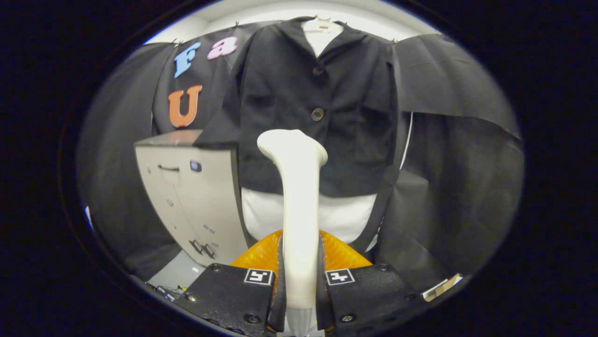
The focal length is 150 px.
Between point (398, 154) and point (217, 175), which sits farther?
point (398, 154)

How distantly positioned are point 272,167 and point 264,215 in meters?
0.133

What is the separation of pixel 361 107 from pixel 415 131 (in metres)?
0.705

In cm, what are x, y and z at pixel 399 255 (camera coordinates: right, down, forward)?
(63.5, 64.2, 67.1)

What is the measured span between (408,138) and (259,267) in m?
1.018

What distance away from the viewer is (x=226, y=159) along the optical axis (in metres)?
0.321

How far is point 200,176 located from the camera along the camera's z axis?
336mm

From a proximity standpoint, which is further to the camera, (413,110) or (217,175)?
(413,110)

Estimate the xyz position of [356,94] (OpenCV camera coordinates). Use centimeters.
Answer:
(11.6, -19.0, 27.4)

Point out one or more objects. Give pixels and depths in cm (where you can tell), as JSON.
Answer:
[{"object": "dark latch", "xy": [202, 248], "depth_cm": 50.1}, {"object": "slot handle", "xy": [171, 169]}, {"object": "dark cloth wall", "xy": [448, 187]}, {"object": "grey cabinet", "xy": [198, 196], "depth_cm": 36.8}, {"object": "white wall", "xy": [261, 11]}, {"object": "small dark badge", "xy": [195, 165], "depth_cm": 32.2}]

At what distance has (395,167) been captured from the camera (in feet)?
2.646

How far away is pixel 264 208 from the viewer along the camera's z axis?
0.322 m

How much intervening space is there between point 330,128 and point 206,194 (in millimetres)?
384

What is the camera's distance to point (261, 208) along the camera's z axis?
1.059 feet

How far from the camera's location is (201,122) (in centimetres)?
68.3

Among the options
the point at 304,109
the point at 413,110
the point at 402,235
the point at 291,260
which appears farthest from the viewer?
the point at 402,235

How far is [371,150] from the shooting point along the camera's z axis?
302 millimetres

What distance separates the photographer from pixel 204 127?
0.697 m
